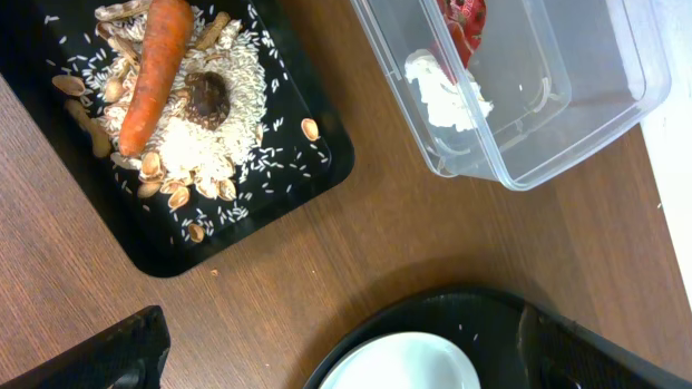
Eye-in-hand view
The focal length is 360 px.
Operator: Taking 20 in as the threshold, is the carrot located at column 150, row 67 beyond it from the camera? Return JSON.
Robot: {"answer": false}
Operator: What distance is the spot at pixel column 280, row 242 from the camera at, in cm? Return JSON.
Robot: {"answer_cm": 32.6}
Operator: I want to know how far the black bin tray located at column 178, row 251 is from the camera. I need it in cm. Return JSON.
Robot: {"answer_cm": 29.9}
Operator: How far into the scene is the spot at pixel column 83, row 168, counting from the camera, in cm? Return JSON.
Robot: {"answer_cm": 26.2}
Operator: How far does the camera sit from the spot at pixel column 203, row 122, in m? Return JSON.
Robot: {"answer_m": 0.277}
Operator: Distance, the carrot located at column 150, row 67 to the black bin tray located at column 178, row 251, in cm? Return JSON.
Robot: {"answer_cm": 14.4}
